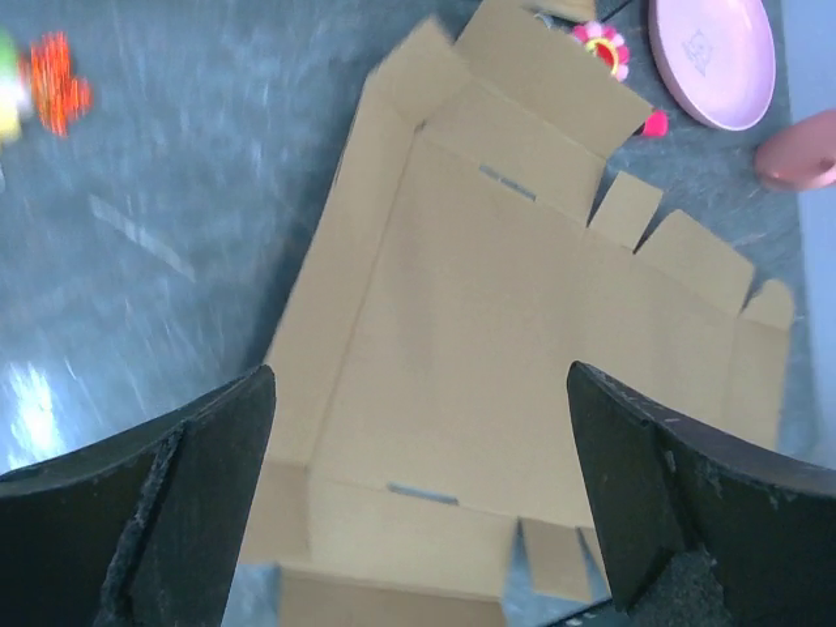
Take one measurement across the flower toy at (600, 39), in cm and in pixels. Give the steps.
Physical size: about 5.5 cm
Edges: (584, 24), (628, 66)
Apparent size = sqrt((628 - 584)^2 + (66 - 24)^2) = 61 px
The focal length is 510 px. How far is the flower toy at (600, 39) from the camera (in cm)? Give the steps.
Distance = focal length * physical size / apparent size = 510 * 5.5 / 61 = 46.0 cm
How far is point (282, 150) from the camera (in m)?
0.334
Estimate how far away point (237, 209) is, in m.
0.319
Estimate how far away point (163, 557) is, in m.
0.088
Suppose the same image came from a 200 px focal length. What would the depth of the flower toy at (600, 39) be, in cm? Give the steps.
Distance = focal length * physical size / apparent size = 200 * 5.5 / 61 = 18.0 cm
